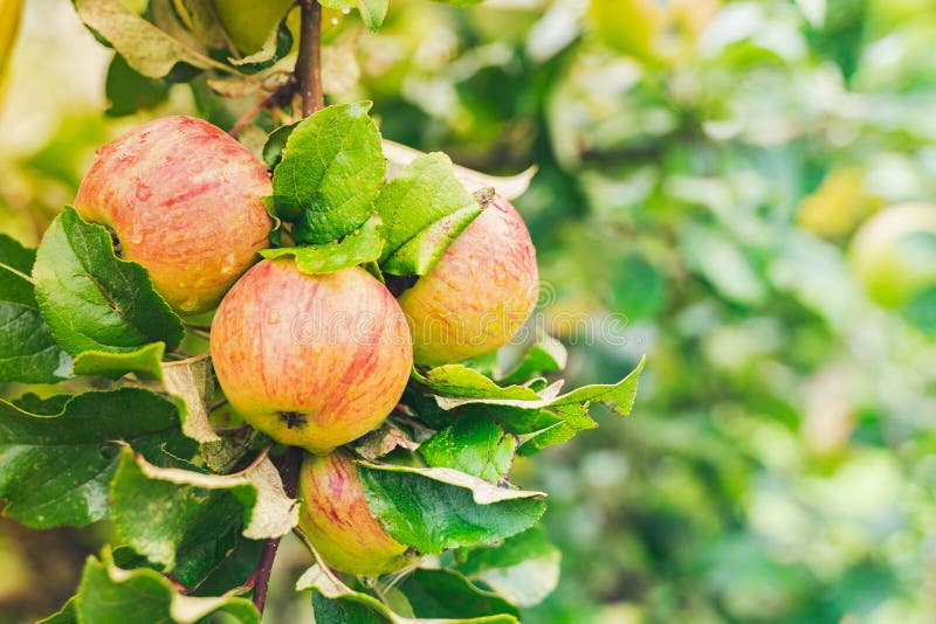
Question: Edge to edge, how wide is the apple located at (311, 353) (cm)? Leave out the unit.
Answer: 7.0

Question: Distance, the leaf with water droplet located at (97, 292) to the apple located at (311, 353) (cm)? Leave out the unit.
Answer: 8.3

Question: How wide do my fingers need to spread to hold the leaf with water droplet located at (97, 292) (cm)? Leave out the unit.
Answer: 3.7

